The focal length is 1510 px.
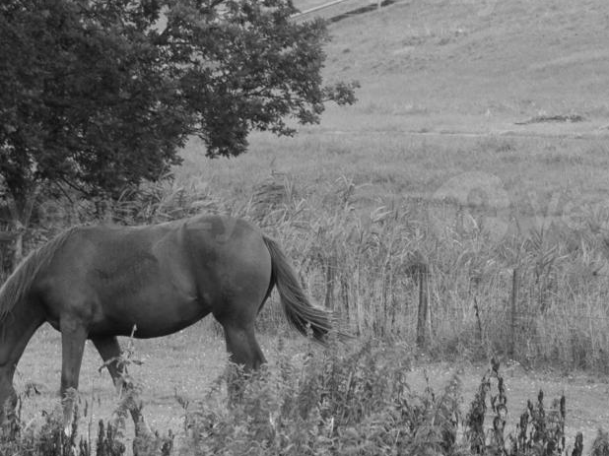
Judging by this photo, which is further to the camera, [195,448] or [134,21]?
[134,21]

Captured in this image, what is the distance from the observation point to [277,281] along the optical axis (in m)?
12.9

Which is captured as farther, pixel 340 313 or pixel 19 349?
pixel 340 313

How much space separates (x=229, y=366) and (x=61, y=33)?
57.4 feet

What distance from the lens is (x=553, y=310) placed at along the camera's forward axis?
1962 cm

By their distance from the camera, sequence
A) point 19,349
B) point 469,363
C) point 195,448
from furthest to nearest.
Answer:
point 469,363 → point 19,349 → point 195,448

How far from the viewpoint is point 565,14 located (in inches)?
2038

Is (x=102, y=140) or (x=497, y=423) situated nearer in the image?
(x=497, y=423)

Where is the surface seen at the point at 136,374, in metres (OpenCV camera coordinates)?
(-1.80, 1.57, 16.08)

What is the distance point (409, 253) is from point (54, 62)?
7.45 metres

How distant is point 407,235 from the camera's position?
2328cm

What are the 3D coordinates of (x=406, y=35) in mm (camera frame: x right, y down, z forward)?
(3396, -6429, 51011)

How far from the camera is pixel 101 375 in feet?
49.9

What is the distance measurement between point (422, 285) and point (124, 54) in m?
7.88

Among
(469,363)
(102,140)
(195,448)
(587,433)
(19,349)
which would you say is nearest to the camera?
(195,448)

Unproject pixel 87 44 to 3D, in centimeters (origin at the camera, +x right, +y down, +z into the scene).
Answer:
(-371, -314, 2567)

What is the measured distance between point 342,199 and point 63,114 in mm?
5651

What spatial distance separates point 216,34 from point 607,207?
310 inches

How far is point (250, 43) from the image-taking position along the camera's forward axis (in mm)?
26363

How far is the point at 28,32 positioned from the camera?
81.0 feet

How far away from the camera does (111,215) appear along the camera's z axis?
26.9m

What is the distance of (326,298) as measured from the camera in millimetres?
20567

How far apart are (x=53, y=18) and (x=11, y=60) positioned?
4.40ft
